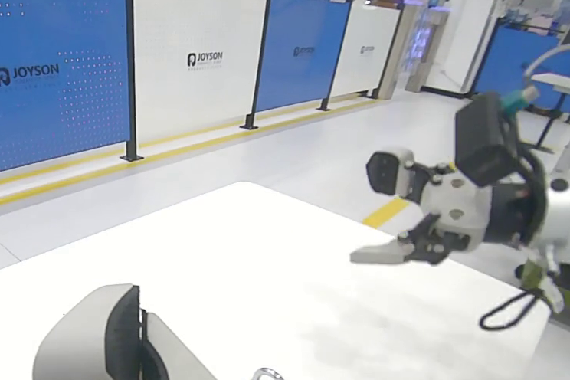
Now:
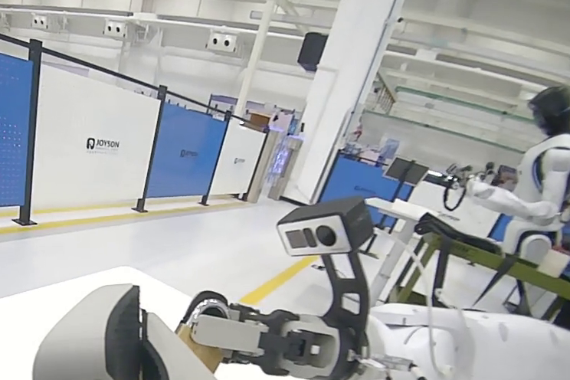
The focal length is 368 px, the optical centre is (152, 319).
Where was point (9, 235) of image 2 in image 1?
[119, 173]
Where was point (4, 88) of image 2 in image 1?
[98, 18]
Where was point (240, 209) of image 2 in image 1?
[369, 109]
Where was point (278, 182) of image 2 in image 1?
[419, 69]
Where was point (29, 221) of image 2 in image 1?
[136, 155]
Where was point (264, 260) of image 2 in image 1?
hidden
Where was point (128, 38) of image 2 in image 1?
out of view
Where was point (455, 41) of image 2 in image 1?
out of view
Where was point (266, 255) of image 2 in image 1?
hidden
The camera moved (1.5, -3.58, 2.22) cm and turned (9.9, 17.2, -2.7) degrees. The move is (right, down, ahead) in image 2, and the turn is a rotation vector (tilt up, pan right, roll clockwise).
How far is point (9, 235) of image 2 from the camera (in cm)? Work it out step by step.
In image 1: (119, 173)
Lens distortion: small
Without the rotation = (119, 173) rotated by (-9.9, -17.2, 2.7) degrees = (12, 231)
Disparity in y = 231 − 235 = -4 px, too small to triangulate
Estimated depth ≈ 241.3 cm
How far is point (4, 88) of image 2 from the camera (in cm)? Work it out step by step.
In image 1: (98, 18)
Lens distortion: too large to triangulate
Estimated depth ≈ 217.3 cm
